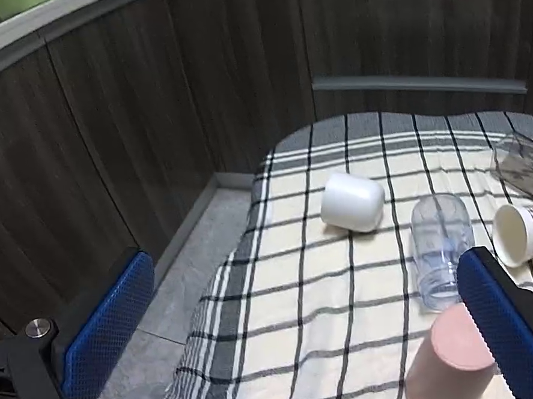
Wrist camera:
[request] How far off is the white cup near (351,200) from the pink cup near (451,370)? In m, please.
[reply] ~0.242 m
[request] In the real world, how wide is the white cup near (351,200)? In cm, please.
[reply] 7.1 cm
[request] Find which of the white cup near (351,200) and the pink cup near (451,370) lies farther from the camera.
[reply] Looks like the white cup.
